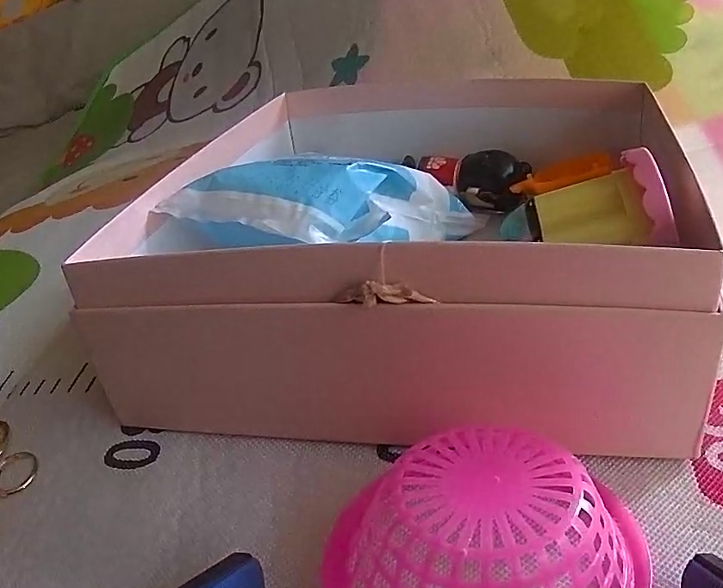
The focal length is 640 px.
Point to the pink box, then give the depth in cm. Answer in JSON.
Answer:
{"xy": [394, 359], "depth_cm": 17.4}

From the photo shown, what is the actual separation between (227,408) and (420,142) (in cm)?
19.4

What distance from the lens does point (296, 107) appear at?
352mm

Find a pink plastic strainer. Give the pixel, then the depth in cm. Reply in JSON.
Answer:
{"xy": [489, 583], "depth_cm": 10.1}

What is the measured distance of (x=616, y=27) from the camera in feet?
1.357

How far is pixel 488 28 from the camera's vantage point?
0.477 m

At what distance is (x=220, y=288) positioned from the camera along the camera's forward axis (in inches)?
7.09

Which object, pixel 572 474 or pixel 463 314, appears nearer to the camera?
pixel 572 474

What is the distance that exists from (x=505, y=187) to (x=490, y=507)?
0.735 ft

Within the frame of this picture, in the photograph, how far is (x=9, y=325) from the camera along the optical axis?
1.072 ft

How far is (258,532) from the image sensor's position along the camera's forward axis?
174 millimetres

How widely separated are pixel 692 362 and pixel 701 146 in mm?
244

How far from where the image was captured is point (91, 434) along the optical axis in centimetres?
22.8

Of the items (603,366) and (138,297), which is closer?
(603,366)

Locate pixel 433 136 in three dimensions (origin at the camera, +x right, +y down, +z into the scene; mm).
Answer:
(36, -84, 336)

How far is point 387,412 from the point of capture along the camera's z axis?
0.609ft

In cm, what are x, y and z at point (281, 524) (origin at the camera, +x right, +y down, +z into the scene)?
(-2.4, 6.5, 17.5)

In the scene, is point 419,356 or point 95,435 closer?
point 419,356

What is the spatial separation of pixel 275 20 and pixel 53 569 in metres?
0.615
